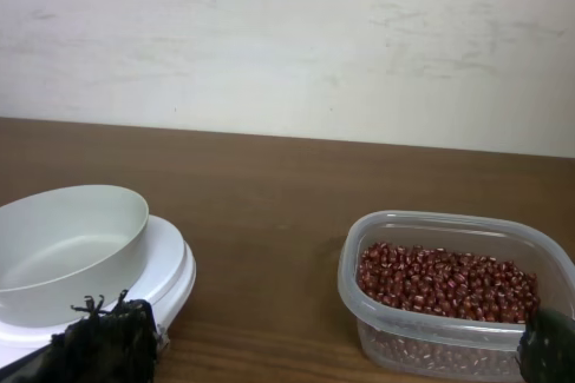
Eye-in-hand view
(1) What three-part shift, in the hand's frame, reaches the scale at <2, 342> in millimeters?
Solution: 223 millimeters to the left, 126 millimeters down, 109 millimeters forward.
